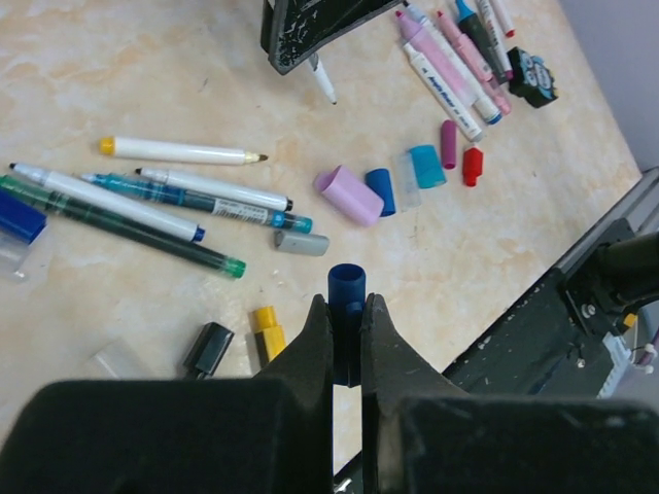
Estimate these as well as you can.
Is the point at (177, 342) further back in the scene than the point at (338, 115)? no
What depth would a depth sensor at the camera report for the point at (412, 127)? 35.5 centimeters
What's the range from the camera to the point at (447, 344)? 31.3 centimeters
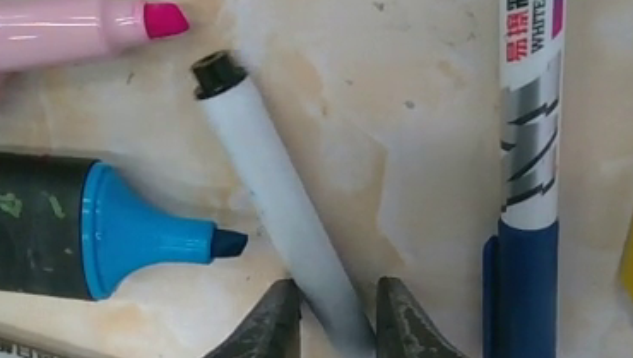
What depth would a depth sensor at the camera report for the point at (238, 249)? 13.4 centimeters
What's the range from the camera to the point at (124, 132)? 13.6 centimeters
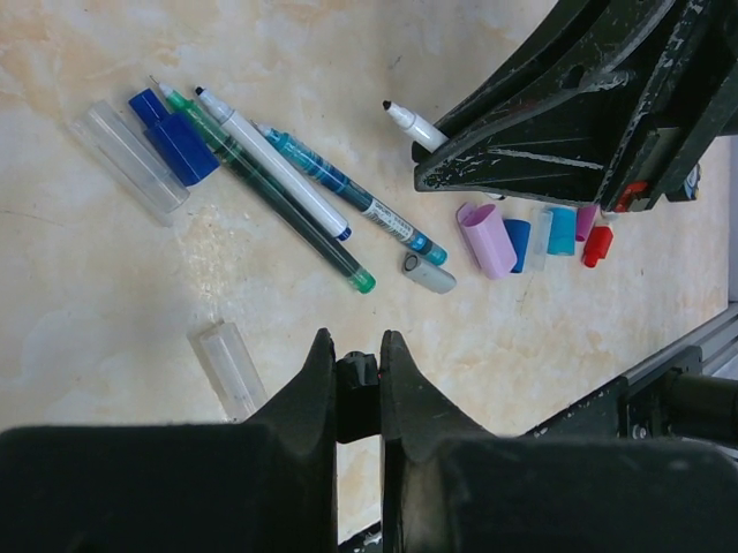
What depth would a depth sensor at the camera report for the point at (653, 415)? 44.4 centimeters
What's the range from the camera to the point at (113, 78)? 16.3 centimeters
